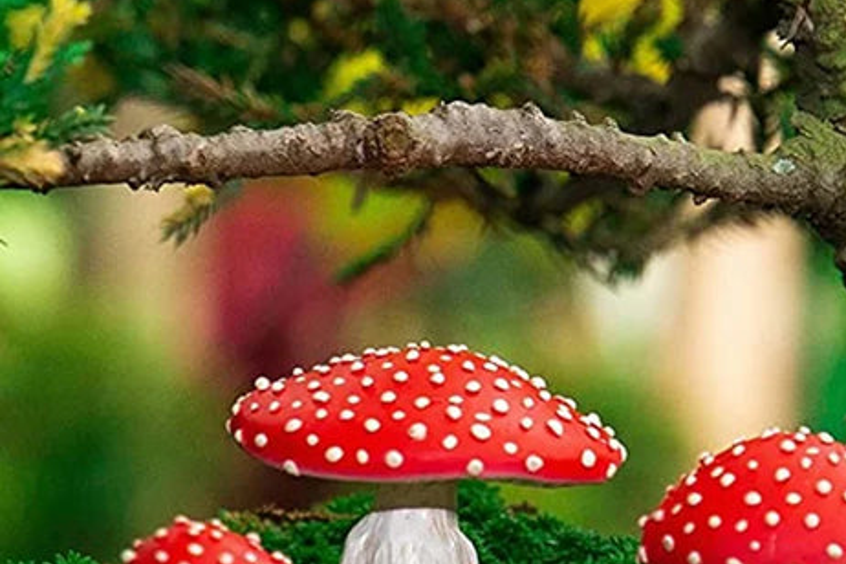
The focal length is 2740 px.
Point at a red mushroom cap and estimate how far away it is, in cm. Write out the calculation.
Location: (422, 422)
Edges: (235, 411), (612, 433)
Size in pixels = √((612 - 235)² + (433 - 411)²) = 378 px
Real size ≈ 7.7 cm
Distance = focal length × real size / size in pixels = 2740 × 7.7 / 378 = 55.8 cm
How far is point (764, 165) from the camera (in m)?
0.648
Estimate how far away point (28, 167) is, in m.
0.511
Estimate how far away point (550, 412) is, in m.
0.564
